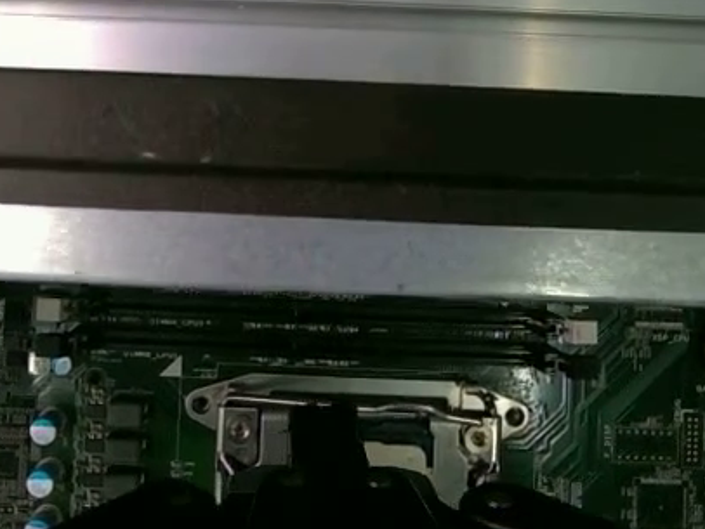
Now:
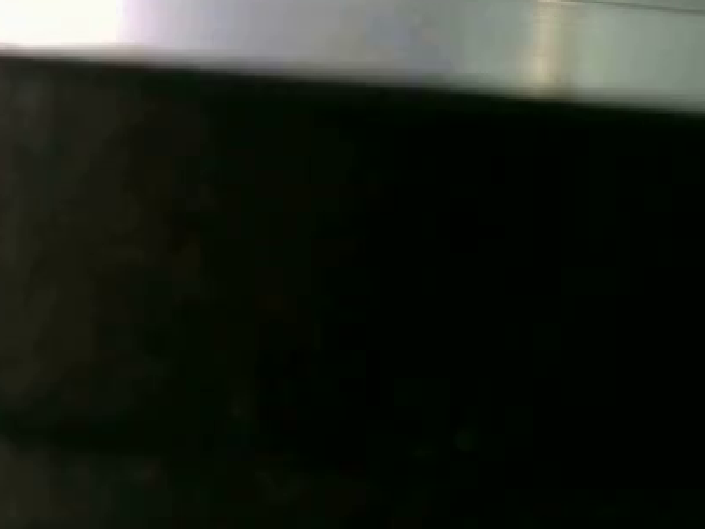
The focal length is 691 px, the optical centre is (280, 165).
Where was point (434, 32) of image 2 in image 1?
[440, 63]
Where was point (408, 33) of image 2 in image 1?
[419, 65]
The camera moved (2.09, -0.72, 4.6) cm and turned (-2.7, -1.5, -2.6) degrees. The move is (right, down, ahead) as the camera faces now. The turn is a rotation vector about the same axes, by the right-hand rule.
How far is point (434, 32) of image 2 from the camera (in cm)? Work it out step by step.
Match in image 1: (440, 63)
Lens distortion: small
With the camera's turn undone = (440, 63) rotated by (2.7, 1.5, 2.6) degrees = (466, 37)
Disparity in x = 466 − 434 = 32 px
Pixels from centre = 466 − 280 = 186 px
Depth = (focal length × move right − pixels from centre × move ahead) / disparity = (691 × 2.09 − 186 × 4.6) / 32 = (1444.19 − 855.6) / 32 = 588.59 / 32 = 18.4 cm
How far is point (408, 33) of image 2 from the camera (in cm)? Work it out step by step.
Match in image 1: (419, 65)
Lens distortion: small
With the camera's turn undone = (419, 65) rotated by (2.7, 1.5, 2.6) degrees = (444, 38)
Disparity in x = 444 − 408 = 36 px
Pixels from centre = 444 − 280 = 164 px
Depth = (focal length × move right − pixels from centre × move ahead) / disparity = (691 × 2.09 − 164 × 4.6) / 36 = (1444.19 − 754.4) / 36 = 689.79 / 36 = 19.2 cm
